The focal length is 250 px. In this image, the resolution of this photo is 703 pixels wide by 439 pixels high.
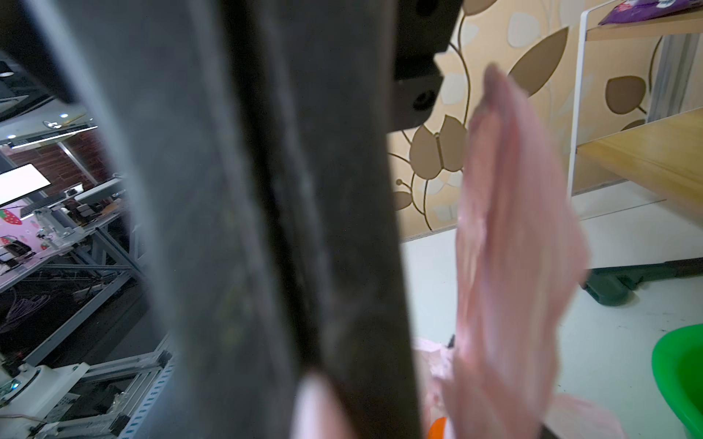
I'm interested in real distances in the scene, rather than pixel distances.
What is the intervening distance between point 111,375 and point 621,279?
109.5cm

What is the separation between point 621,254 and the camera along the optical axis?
0.43m

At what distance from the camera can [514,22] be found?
490mm

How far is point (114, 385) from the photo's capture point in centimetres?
60.6

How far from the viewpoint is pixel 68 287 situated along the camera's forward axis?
2.55 metres

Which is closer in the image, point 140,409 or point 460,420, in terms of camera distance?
point 460,420

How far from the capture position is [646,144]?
1.267 ft

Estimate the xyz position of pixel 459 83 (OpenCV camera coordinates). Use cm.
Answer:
(21.8, -26.9, 54.4)

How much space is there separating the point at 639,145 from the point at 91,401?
1.22 m

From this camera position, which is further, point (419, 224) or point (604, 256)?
point (419, 224)

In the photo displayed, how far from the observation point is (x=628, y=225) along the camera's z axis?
0.47 meters

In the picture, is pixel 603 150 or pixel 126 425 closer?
pixel 603 150

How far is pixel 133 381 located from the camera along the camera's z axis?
58.5 cm

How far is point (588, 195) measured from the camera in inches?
22.34

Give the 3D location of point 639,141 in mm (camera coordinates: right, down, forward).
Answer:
(451, -109, 398)

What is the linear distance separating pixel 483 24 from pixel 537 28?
109mm

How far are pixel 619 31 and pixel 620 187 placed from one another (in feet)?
1.27

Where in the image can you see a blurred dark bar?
(266, 228)
